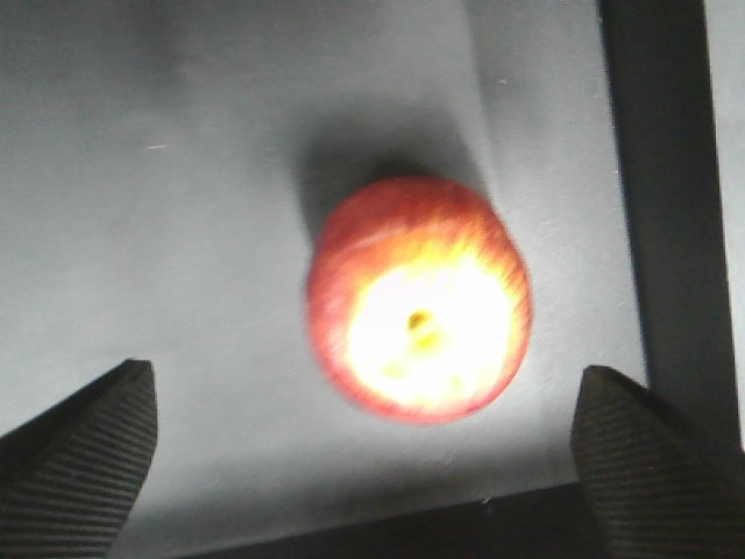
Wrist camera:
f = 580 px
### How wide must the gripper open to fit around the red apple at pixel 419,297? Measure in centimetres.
6.8

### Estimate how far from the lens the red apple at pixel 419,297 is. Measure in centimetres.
16.5

